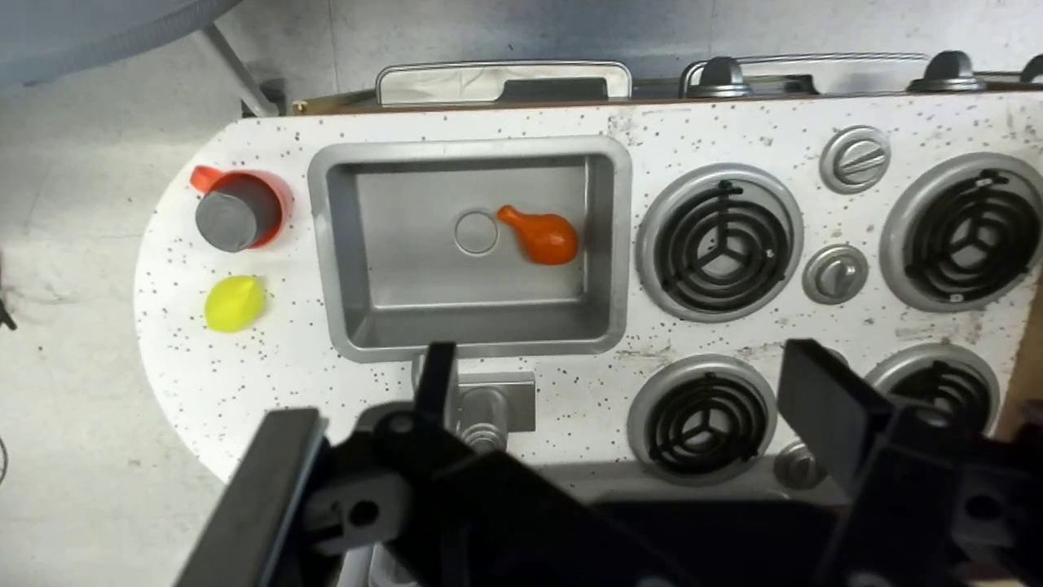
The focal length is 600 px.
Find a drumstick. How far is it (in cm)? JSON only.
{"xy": [545, 236], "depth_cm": 51.2}
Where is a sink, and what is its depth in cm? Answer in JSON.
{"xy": [420, 265], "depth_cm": 56.7}
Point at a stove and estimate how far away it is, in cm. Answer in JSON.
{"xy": [721, 244], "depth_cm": 45.6}
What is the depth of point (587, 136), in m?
0.457
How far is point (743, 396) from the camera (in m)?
0.501
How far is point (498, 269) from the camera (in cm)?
56.5
